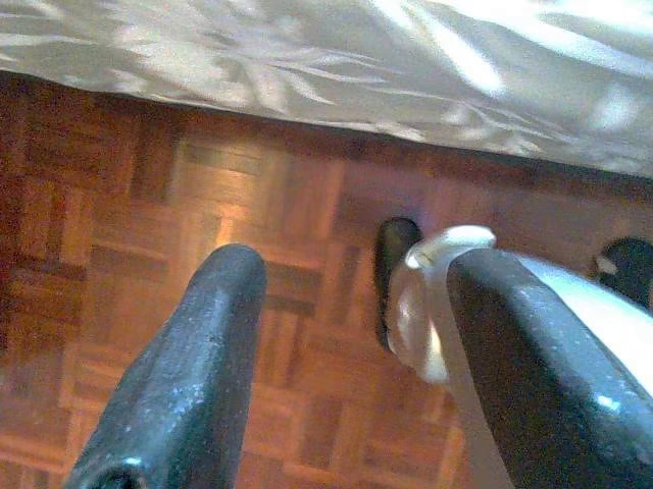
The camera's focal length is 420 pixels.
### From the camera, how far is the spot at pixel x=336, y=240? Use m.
About 0.661 m.

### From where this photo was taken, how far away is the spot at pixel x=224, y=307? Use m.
About 0.072 m.

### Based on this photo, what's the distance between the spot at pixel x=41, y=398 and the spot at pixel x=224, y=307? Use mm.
About 953 mm.

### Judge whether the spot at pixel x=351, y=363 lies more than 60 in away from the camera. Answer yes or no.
No.

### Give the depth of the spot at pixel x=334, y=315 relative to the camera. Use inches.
About 26.6 in.

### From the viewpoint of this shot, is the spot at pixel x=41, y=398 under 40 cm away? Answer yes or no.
No.

